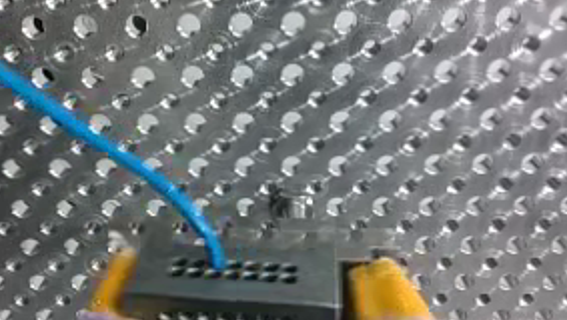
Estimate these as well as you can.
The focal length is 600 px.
The z-distance from the camera to the surface at [3, 99] is 238 mm.
The surface at [297, 131] has a depth from the camera of 245 mm.
The image puts the surface at [521, 65] at a depth of 237 mm.
From the surface at [3, 99] to the surface at [299, 49] it is 120 mm.
From the viewpoint of this photo, the surface at [499, 271] is 273 mm away.
Along the camera's viewing axis, the surface at [299, 49] is 232 mm out.
The image puts the surface at [547, 185] at a depth of 257 mm.
The surface at [521, 65] and the surface at [297, 131] sit about 88 mm from each other.
